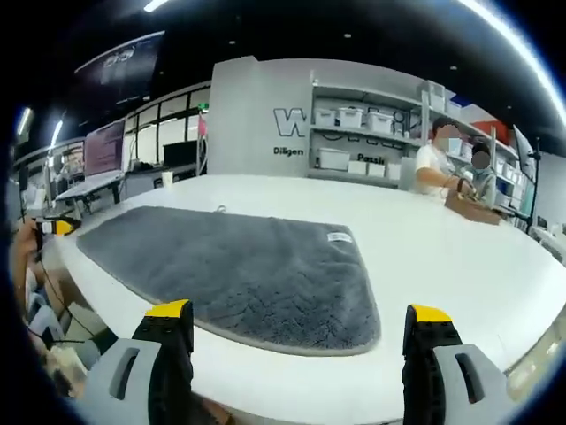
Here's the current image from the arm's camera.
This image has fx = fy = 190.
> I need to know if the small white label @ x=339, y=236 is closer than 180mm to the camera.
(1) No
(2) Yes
1
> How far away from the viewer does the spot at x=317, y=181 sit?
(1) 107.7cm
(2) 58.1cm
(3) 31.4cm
1
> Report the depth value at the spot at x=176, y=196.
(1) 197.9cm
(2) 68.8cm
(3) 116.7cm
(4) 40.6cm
2
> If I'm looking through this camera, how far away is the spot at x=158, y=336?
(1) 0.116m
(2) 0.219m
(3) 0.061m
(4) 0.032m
3
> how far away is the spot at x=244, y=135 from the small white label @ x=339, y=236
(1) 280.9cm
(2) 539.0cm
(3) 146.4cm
1
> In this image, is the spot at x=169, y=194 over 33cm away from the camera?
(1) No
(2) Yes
2
